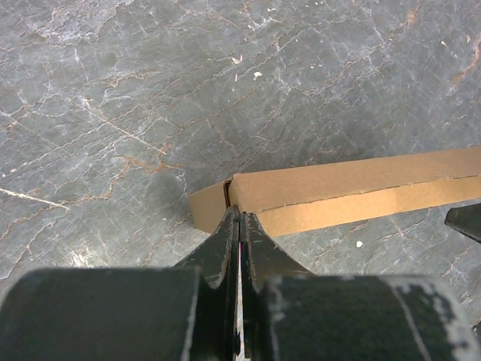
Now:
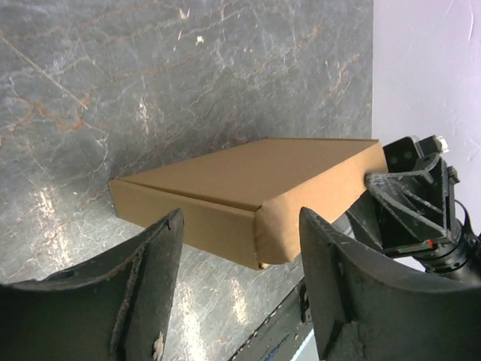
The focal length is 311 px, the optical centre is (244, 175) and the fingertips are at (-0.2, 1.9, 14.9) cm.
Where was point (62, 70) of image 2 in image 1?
[144, 131]
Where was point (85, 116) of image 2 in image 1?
[165, 160]
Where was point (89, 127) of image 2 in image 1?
[168, 168]
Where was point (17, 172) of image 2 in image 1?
[123, 206]
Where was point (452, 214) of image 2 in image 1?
out of view
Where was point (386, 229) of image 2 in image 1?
out of view
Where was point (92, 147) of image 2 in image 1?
[173, 182]
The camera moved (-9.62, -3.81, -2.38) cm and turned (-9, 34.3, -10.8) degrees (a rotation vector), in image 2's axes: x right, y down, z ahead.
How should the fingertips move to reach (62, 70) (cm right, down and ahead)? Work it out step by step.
Same point in image 1: (144, 131)
Lens distortion: small
With the camera's turn undone = (144, 131) rotated by (9, -34.3, 10.8) degrees = (-145, -16)
Parallax in x = -145 - 62 = -207 px
Pixels from centre = -145 - 244 = -389 px
Depth = (focal length * move right - pixels from centre * move ahead) / parallax = (311 * (-9.62) - (-389) * (-2.38)) / (-207) = (-2991.82 - 925.82) / (-207) = -3917.64 / (-207) = 18.9 cm
Right of the camera ~ -11.2 cm
Down from the camera ~ -6.5 cm
Offset = (right, down, depth) - fingertips = (-11.2, -6.5, 18.9) - (-0.2, 1.9, 14.9) = (-11.0, -8.4, 4.0) cm
Between the fingers? no
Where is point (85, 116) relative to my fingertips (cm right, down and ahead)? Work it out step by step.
Same point in image 1: (165, 160)
Lens distortion: small
With the camera's turn undone = (165, 160) rotated by (9, -34.3, 10.8) degrees = (-101, 44)
Parallax in x = -101 - 85 = -186 px
Pixels from centre = -101 - 244 = -345 px
Depth = (focal length * move right - pixels from centre * move ahead) / parallax = (311 * (-9.62) - (-345) * (-2.38)) / (-186) = (-2991.82 - 821.1) / (-186) = -3812.92 / (-186) = 20.5 cm
Right of the camera = (x - centre x) * depth / focal length = (85 - 244) * 20.5 / 311 = -10.5 cm
Down from the camera = (y - centre y) * depth / focal length = (116 - 175) * 20.5 / 311 = -3.9 cm
Offset = (right, down, depth) - fingertips = (-10.5, -3.9, 20.5) - (-0.2, 1.9, 14.9) = (-10.3, -5.8, 5.6) cm
Between the fingers? no
